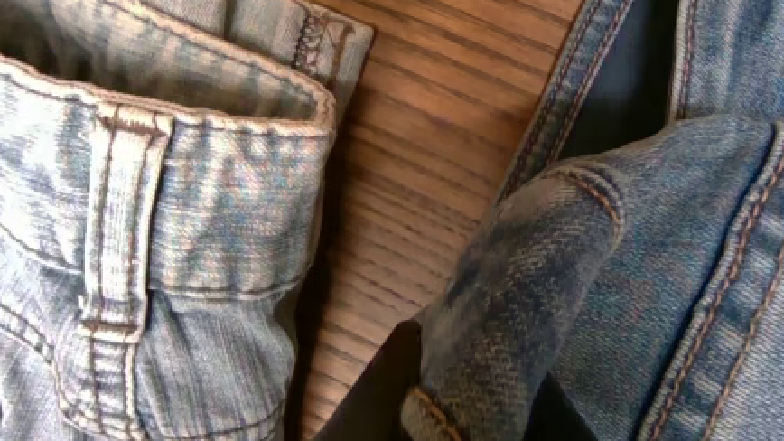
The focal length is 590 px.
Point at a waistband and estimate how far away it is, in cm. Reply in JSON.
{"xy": [226, 140], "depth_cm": 11.2}
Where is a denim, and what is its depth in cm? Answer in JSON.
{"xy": [109, 134], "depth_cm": 10.5}
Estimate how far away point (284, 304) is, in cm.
13.8
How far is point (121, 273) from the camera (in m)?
0.12
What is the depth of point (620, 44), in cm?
14.3
